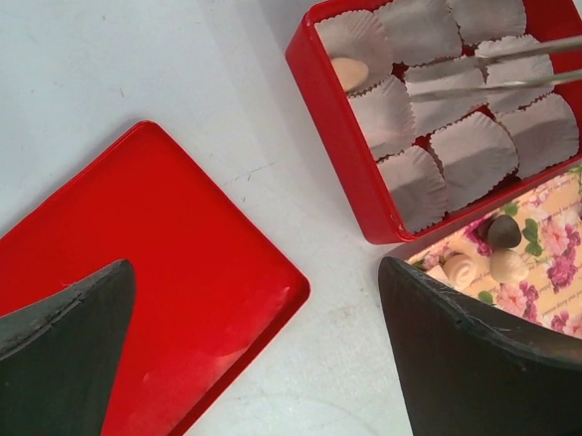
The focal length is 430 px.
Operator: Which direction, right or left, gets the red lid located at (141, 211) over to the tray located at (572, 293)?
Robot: right
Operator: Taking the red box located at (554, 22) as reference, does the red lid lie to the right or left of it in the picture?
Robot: left
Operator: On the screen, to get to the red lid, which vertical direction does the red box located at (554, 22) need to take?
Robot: down
